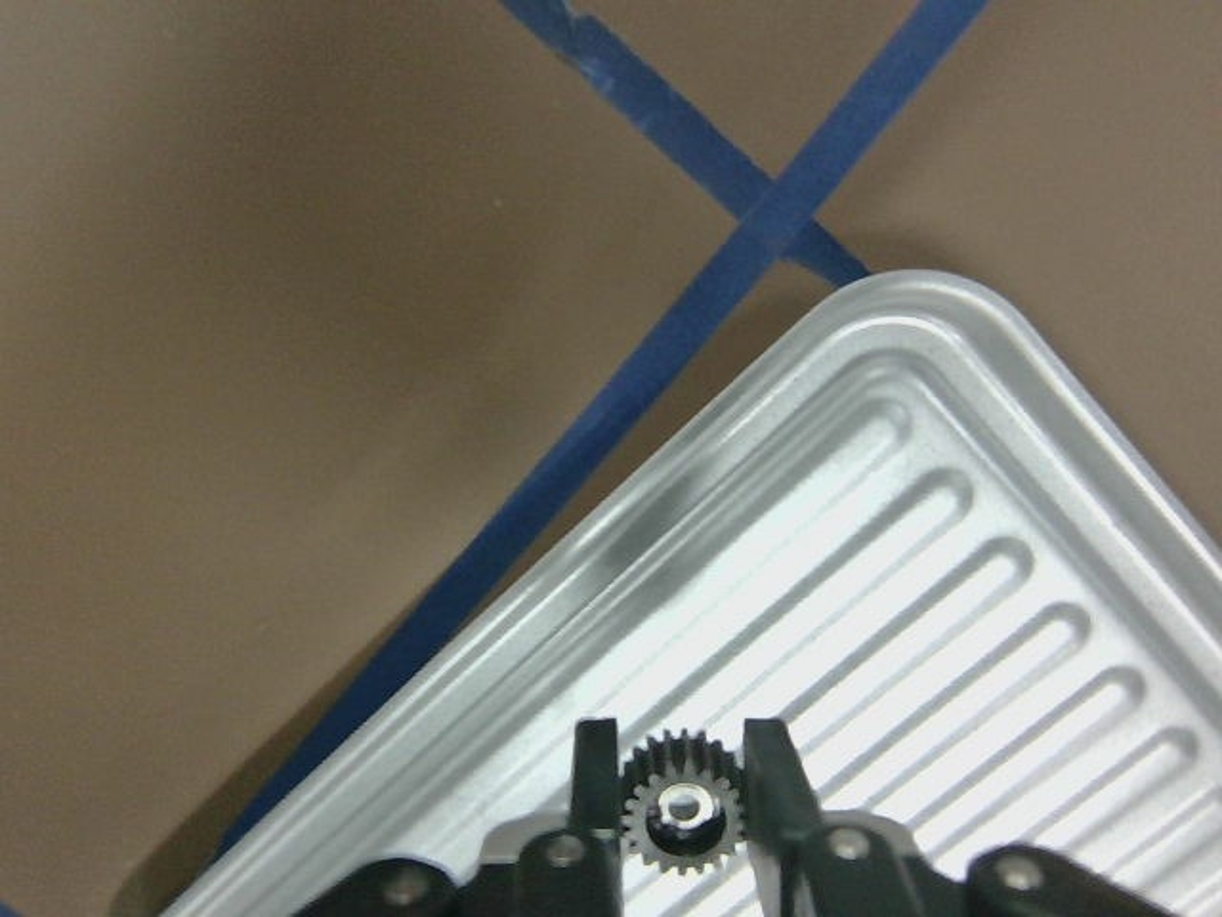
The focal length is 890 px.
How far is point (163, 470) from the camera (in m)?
0.194
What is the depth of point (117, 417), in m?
0.191
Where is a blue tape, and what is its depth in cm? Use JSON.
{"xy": [774, 220], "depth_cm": 18.2}
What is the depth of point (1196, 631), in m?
0.198
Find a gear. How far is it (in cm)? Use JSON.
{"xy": [680, 782], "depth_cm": 13.8}
